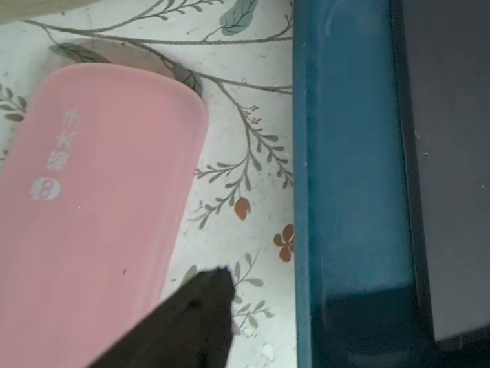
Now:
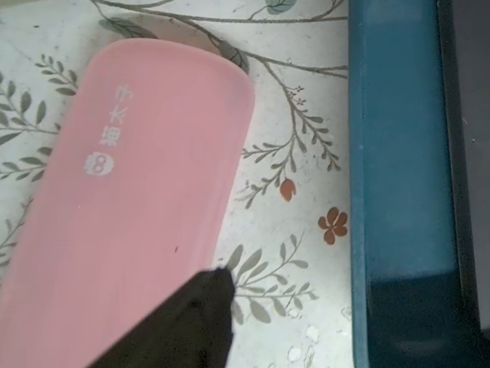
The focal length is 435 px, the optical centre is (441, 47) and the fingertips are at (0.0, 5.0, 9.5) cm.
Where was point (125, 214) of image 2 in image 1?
[74, 238]
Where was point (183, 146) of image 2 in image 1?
[133, 168]
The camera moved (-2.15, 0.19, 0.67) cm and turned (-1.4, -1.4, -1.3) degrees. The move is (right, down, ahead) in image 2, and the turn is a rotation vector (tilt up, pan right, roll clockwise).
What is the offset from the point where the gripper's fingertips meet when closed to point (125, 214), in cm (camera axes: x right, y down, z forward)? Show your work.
Match in image 1: (74, 238)
Lens distortion: small
Corrected for the turn = (74, 238) rotated by (1.4, 1.4, 1.3) degrees = (91, 214)
Parallax in x = 91 − 125 = -34 px
Pixels from centre = 91 − 441 = -350 px
Depth = (focal length × move right − pixels from centre × move ahead) / parallax = (435 × (-2.15) − (-350) × 0.67) / (-34) = (-935.25 − (-234.5)) / (-34) = -700.75 / (-34) = 20.6 cm
Right of the camera ≈ -14.9 cm
Down from the camera ≈ 7.4 cm
Offset = (right, down, depth) − fingertips = (-14.9, 7.4, 20.6) − (0.0, 5.0, 9.5) = (-14.9, 2.4, 11.1) cm
Between the fingers? no
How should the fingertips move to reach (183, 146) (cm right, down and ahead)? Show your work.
Match in image 1: (133, 168)
Lens distortion: small
Corrected for the turn = (133, 168) rotated by (1.4, 1.4, 1.3) degrees = (148, 148)
Parallax in x = 148 − 183 = -35 px
Pixels from centre = 148 − 441 = -293 px
Depth = (focal length × move right − pixels from centre × move ahead) / parallax = (435 × (-2.15) − (-293) × 0.67) / (-35) = (-935.25 − (-196.31)) / (-35) = -738.94 / (-35) = 21.1 cm
Right of the camera ≈ -12.5 cm
Down from the camera ≈ 4.5 cm
Offset = (right, down, depth) − fingertips = (-12.5, 4.5, 21.1) − (0.0, 5.0, 9.5) = (-12.5, -0.5, 11.6) cm
Between the fingers? no
